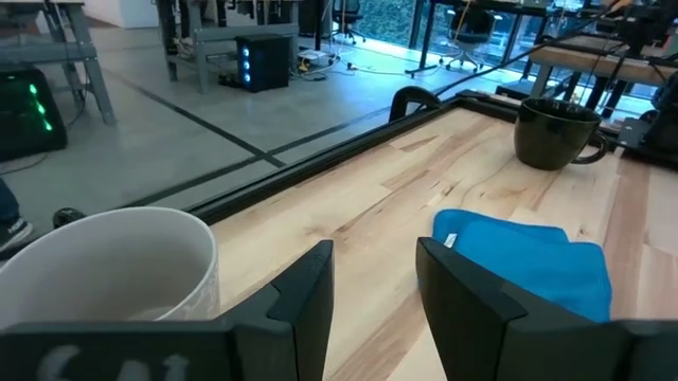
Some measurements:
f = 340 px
Q1. What's the distance between the gripper's fingertips and the cloth seen at [554, 266]? A rough figure will do. Write numbers in words.
A1. twenty-nine centimetres

Q2. From the camera, how far is the white mug seen at [121, 268]? A rough figure will do. Write numbers in words.
A2. twenty-three centimetres

Q3. If you want to line up with the white mug seen at [121, 268], is it a left or a right move?
A3. left

Q4. gripper cam: up or down to line up with the white mug seen at [121, 268]?
A4. down

